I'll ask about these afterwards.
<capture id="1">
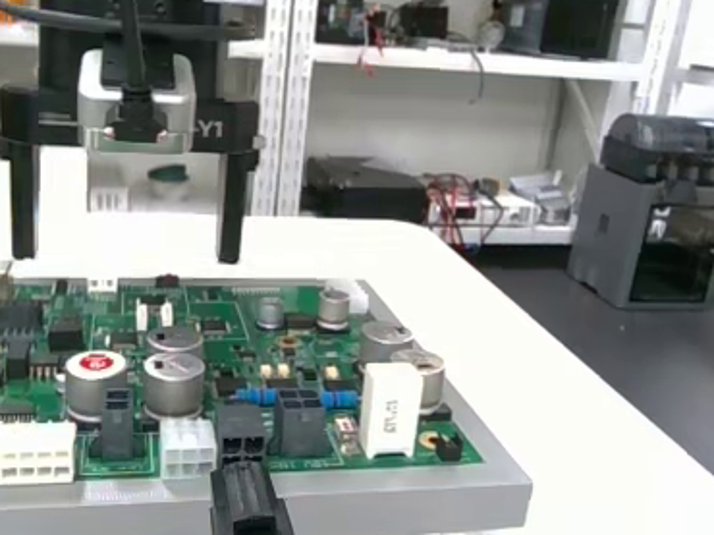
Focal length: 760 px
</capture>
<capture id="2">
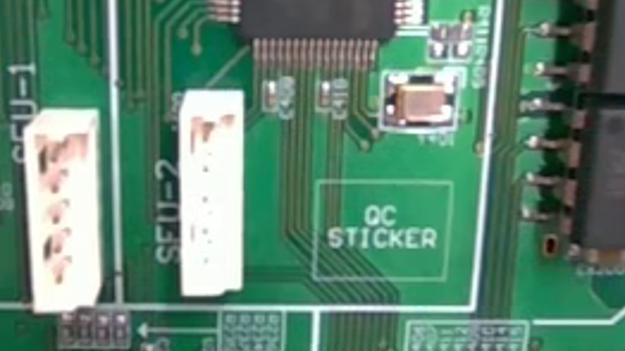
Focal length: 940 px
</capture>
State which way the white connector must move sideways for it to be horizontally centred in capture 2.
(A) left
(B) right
(B)
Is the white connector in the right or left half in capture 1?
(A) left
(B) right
(A)
